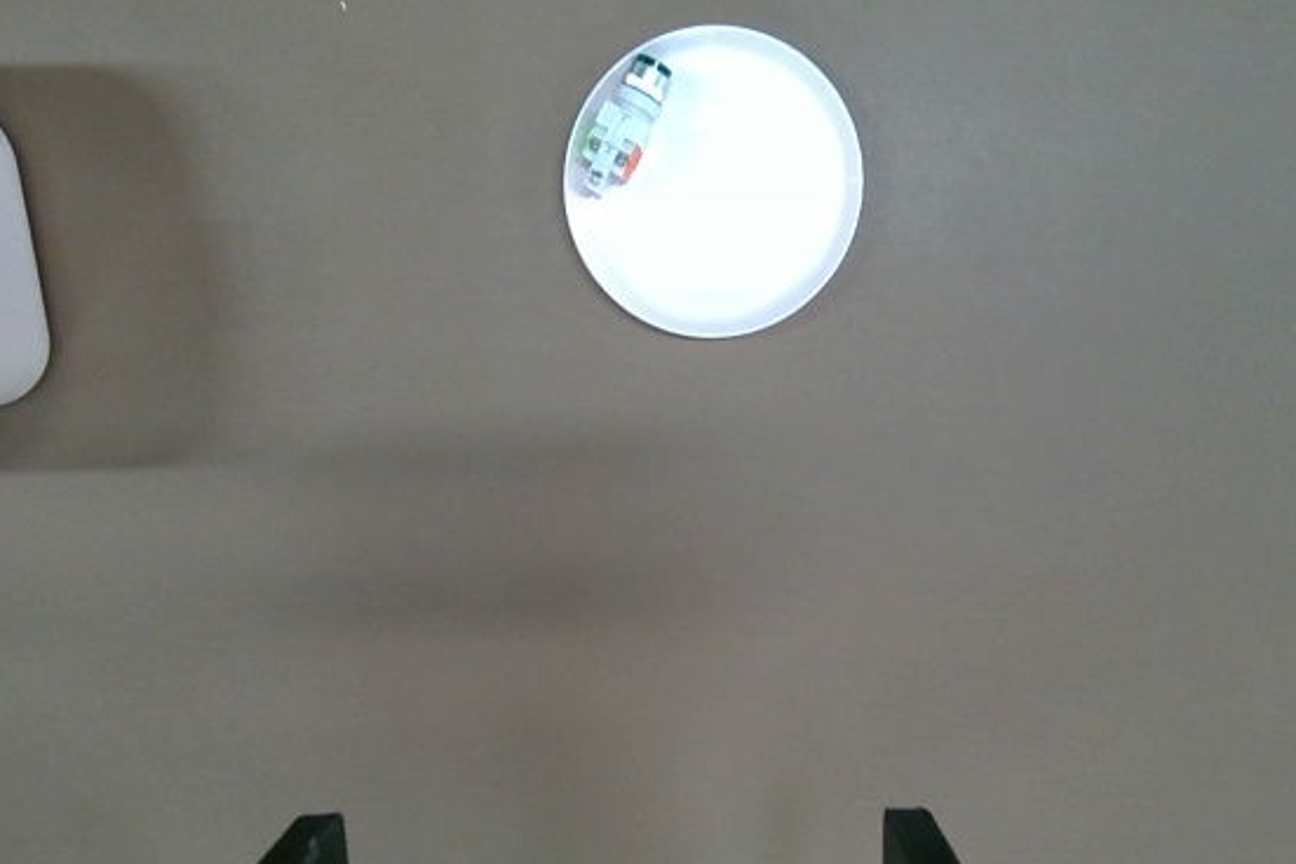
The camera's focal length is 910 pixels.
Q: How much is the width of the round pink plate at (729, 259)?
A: I'd put it at 18.5 cm.
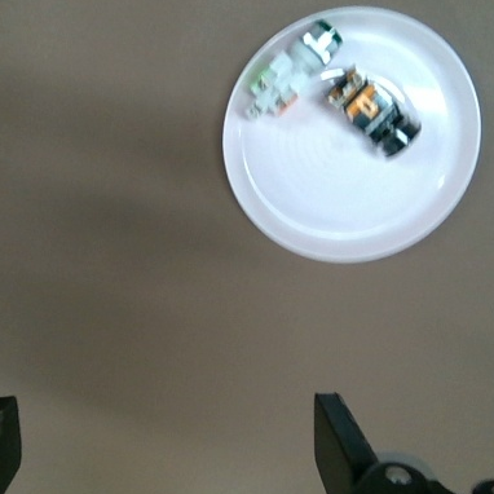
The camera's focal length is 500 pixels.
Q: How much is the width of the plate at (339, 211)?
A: I'd put it at 18.6 cm.
